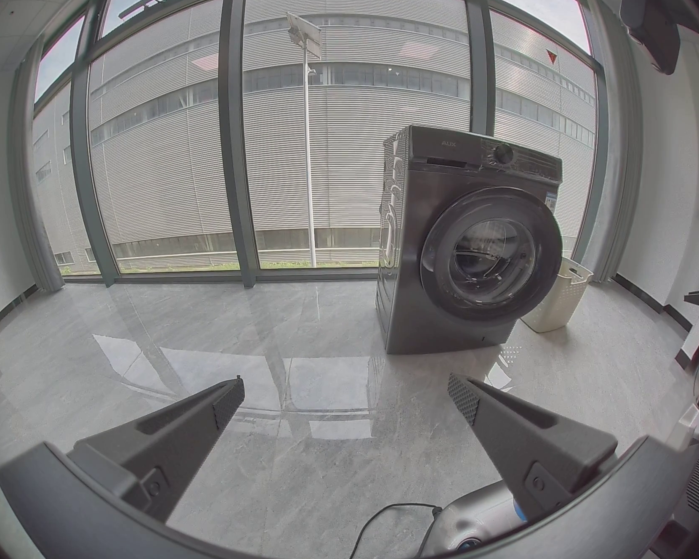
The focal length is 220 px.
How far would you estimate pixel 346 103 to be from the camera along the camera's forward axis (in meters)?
1.01

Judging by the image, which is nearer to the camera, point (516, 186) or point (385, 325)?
point (516, 186)

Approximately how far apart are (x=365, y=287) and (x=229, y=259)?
0.99 m

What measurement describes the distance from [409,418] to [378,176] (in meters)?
1.24

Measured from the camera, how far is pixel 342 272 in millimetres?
1479

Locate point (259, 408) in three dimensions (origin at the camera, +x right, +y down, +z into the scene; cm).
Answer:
(-30.7, 45.2, 65.7)

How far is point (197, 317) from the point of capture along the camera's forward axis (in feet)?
3.50

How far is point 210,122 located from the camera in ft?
3.20

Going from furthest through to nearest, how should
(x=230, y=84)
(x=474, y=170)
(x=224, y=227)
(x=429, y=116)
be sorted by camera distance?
(x=224, y=227)
(x=429, y=116)
(x=230, y=84)
(x=474, y=170)

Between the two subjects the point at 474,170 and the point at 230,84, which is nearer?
the point at 474,170

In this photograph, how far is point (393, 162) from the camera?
680 mm

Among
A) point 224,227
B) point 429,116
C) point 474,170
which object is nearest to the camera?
point 474,170

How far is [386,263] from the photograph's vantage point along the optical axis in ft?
2.89

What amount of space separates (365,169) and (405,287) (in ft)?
2.80

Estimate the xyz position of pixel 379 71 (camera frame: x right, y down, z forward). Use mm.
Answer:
(184, -1173, 921)

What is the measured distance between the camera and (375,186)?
1.27m

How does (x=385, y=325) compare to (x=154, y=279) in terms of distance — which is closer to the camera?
(x=385, y=325)

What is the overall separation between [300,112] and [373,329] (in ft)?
4.14

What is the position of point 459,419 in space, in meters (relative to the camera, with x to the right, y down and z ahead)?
(0.375, 0.476, 0.620)

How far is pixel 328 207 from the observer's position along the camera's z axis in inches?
52.01

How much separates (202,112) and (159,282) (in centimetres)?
129.3

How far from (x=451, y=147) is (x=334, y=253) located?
1.06 m

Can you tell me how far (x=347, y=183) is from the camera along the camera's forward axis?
4.106 feet
